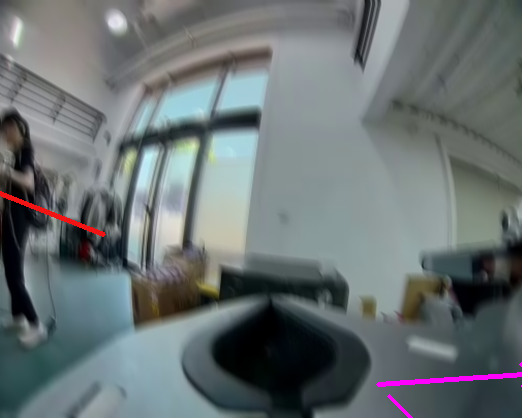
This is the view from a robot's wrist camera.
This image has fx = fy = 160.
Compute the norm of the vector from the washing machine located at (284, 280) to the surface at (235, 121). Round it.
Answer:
2.2 m.
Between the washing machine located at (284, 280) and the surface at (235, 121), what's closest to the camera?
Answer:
The washing machine located at (284, 280).
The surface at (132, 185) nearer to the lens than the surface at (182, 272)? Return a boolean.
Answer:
False
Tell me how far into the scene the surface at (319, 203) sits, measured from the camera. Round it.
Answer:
1.4 m.
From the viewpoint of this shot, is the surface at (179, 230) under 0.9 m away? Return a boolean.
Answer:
False
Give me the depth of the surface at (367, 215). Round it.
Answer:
1.3 m.
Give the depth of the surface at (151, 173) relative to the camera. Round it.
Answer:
2.4 m.
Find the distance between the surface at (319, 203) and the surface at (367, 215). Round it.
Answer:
0.5 m.
